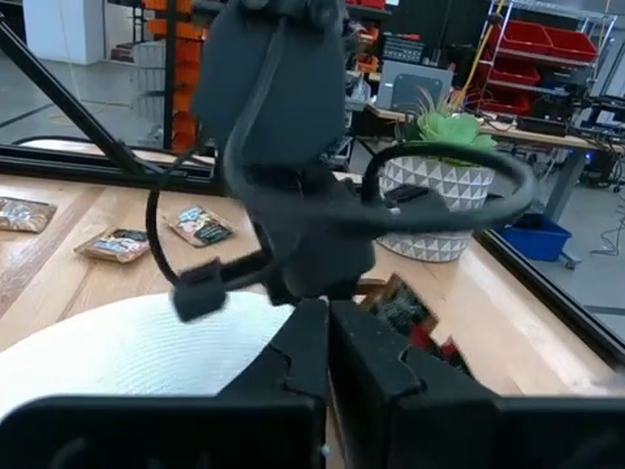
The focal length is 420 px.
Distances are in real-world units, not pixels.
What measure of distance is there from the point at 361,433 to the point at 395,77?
2.261m

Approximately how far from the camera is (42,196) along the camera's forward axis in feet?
1.681

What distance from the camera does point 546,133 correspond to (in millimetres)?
2558

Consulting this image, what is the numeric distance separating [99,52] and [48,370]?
5181 millimetres

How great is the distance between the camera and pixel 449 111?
523 mm

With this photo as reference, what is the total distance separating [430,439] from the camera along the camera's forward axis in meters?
0.049

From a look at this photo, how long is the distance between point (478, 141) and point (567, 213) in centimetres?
363.1

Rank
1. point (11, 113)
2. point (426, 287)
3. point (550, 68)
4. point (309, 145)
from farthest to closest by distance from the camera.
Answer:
point (550, 68)
point (11, 113)
point (426, 287)
point (309, 145)

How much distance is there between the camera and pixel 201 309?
0.828 feet

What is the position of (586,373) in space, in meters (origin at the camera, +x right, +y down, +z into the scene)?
(0.251, 0.128, 0.398)

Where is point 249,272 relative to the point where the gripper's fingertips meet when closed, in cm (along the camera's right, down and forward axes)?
(-4.4, 0.5, 15.5)

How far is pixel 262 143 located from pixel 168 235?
0.347 metres

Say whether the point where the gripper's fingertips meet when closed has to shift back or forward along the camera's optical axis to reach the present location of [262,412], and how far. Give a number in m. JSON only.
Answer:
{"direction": "back", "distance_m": 0.075}

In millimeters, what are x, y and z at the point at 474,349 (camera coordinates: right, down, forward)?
(150, 107, 398)

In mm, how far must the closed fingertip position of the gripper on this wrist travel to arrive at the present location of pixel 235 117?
95

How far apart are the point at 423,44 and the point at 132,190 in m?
3.541

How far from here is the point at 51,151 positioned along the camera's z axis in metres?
0.590

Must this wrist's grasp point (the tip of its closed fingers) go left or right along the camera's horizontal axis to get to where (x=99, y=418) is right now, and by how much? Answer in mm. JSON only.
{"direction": "left", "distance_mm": 21}

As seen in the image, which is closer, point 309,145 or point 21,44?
point 309,145

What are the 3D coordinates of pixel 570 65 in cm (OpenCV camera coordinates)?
(213.7, -140.0, 359.6)

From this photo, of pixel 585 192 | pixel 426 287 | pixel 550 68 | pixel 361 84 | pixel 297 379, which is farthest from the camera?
pixel 585 192

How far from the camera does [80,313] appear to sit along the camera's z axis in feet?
1.098

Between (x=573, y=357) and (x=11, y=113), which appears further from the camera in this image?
(x=11, y=113)

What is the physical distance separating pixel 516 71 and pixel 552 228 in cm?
164.6

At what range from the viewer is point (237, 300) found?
1.231 feet

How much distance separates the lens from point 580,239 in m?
3.130

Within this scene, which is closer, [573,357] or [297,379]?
[297,379]
